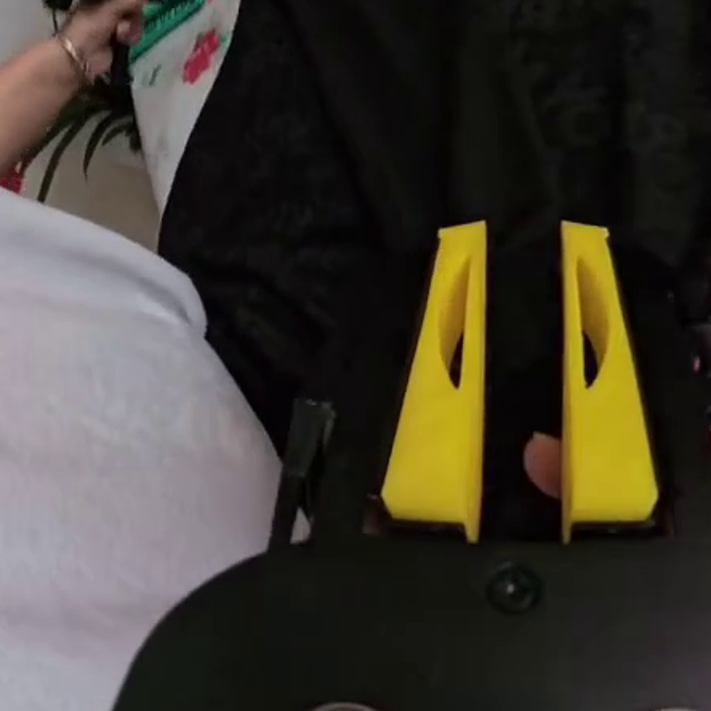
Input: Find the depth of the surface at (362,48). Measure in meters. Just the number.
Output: 0.367
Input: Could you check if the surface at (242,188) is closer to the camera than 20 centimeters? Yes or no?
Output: no
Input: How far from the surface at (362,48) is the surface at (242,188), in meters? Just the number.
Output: 0.200
